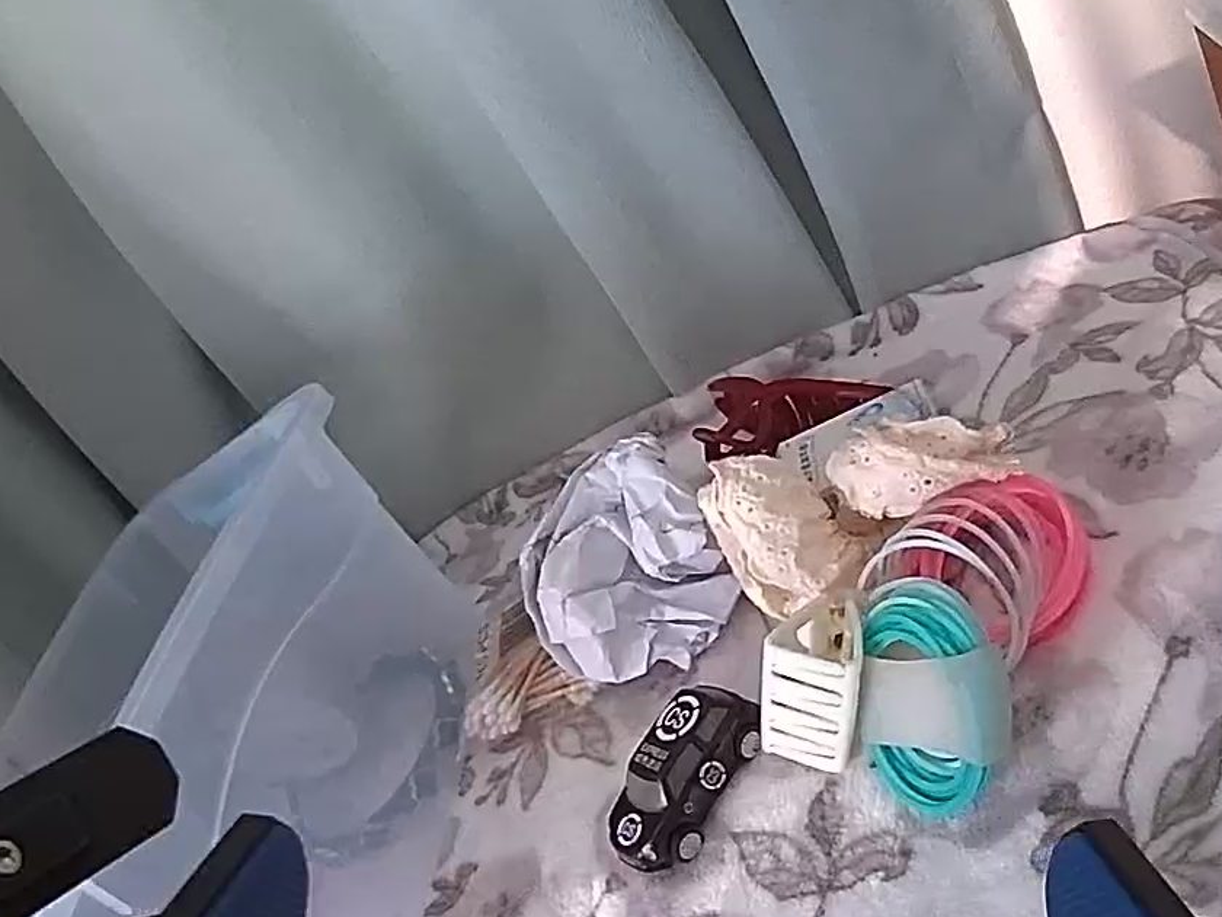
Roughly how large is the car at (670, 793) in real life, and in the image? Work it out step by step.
Actual span ≈ 7.3 cm
Opposite edges: (629, 865), (731, 692)
Span in the image = √((731 − 629)² + (865 − 692)²) = 201 px
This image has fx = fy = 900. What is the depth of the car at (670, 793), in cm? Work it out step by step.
Distance from the camera = focal length × actual span ÷ span in the image = 900 × 7.3 ÷ 201 = 32.7 cm
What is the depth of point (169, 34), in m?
0.347
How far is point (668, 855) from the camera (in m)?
0.306
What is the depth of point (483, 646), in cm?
42.5
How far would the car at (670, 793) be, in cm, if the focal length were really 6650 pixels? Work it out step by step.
Distance from the camera = focal length × actual span ÷ span in the image = 6650 × 7.3 ÷ 201 = 241.5 cm
